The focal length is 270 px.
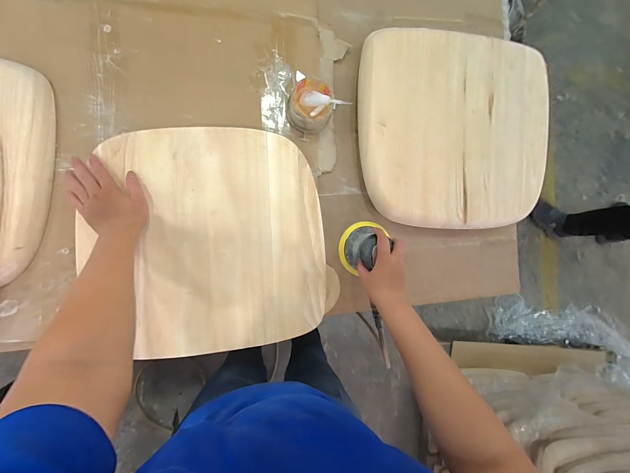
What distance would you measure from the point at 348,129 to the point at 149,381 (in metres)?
1.347

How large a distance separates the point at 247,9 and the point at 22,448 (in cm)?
70.8

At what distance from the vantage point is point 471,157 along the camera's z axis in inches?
21.98

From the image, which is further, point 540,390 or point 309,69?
point 540,390

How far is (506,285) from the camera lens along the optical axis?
62.4 cm

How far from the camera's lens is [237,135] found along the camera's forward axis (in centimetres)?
50.5

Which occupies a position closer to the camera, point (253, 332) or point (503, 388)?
point (253, 332)

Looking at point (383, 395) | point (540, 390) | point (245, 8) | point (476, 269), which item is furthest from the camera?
point (383, 395)

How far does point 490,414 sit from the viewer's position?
32.8cm

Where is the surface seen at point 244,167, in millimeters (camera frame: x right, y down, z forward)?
(-135, -131, 505)

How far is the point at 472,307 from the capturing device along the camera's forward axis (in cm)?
134.8

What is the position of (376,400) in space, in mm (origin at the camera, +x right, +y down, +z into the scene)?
(302, 810, 1312)

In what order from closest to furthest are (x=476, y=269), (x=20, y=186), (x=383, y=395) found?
1. (x=20, y=186)
2. (x=476, y=269)
3. (x=383, y=395)

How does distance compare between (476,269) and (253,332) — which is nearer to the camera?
(253,332)

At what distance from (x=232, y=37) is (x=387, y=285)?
1.858 feet

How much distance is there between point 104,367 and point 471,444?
42.0 centimetres

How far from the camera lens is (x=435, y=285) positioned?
0.600m

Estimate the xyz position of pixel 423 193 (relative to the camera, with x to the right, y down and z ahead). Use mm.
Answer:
(221, -88, 542)

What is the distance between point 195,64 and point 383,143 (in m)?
0.404

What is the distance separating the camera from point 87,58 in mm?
489

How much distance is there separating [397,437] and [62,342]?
1.512 meters

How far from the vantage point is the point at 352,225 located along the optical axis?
568 millimetres

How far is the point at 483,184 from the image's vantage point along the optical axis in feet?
1.838
